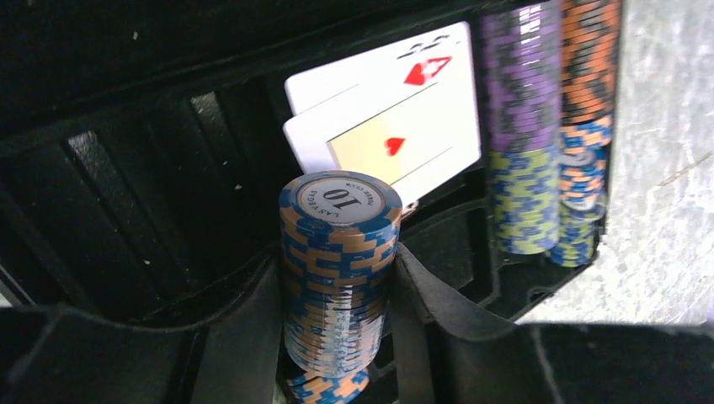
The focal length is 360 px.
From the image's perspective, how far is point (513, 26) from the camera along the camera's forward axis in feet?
0.523

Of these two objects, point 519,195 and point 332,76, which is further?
point 519,195

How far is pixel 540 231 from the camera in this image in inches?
8.15

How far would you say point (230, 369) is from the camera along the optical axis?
3.03 inches

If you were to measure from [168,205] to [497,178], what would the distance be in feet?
0.534

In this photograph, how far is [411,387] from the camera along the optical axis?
0.302 ft

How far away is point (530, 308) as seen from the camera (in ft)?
0.793

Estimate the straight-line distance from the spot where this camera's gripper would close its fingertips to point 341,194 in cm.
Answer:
3.7

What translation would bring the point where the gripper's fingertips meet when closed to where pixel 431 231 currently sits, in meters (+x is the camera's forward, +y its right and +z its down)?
(0.066, 0.051, -0.001)

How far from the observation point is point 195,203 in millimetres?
143

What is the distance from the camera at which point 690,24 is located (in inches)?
11.67

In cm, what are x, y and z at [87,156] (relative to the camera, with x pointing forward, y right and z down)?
(12.7, -9.5, -1.7)

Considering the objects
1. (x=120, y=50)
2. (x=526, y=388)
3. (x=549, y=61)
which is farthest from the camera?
(x=549, y=61)

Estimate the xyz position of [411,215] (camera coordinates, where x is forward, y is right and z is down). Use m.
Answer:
(0.206, 0.031, 0.006)

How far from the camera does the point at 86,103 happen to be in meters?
0.098

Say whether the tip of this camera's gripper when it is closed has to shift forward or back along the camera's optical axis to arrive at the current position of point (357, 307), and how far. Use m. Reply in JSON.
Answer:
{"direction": "back", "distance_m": 0.031}

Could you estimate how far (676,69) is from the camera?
30.9 centimetres

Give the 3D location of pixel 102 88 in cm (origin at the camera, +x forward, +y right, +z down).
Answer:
(10.0, -7.0, -3.2)

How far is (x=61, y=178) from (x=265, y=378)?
0.317ft

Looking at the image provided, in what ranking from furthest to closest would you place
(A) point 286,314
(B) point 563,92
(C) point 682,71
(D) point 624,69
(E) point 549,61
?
(C) point 682,71, (D) point 624,69, (B) point 563,92, (E) point 549,61, (A) point 286,314

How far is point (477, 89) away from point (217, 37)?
0.412 ft

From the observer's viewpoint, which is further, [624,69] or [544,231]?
[624,69]

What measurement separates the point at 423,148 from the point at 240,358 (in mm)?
123

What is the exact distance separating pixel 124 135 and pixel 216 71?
4.3cm

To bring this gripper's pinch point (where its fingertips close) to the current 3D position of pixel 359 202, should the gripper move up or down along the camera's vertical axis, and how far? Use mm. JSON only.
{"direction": "up", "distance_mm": 18}

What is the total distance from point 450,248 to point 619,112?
0.637ft

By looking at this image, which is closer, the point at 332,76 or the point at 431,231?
the point at 332,76
